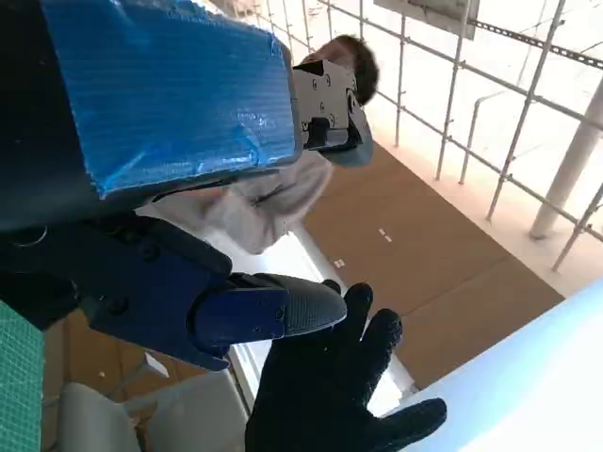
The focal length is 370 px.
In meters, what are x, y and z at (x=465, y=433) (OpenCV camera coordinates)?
(0.404, 0.501, 0.892)

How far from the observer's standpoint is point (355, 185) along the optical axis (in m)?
2.802

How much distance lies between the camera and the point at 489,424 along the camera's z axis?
900mm

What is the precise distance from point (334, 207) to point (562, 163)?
1427 millimetres

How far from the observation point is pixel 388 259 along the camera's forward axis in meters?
2.343

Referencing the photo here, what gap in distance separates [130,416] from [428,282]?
167.0 cm

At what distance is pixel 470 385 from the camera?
963 millimetres

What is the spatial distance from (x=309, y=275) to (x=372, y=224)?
1.819 ft

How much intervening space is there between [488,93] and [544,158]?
59.1cm

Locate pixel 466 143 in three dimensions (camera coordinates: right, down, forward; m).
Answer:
(1.317, -0.671, 2.909)

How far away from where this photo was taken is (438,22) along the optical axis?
2599mm

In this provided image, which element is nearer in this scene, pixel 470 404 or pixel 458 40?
pixel 470 404

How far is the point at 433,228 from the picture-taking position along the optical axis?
2.420m

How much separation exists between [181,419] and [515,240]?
2.322 m

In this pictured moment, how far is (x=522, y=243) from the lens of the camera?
8.177 ft

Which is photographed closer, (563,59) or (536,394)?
(536,394)

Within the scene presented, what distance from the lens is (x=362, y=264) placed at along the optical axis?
2.363 metres

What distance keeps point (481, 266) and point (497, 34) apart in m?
1.487

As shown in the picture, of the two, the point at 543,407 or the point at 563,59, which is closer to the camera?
the point at 543,407

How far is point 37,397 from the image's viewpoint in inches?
18.87

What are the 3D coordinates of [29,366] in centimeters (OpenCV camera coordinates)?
(-36.5, 18.7, 49.3)
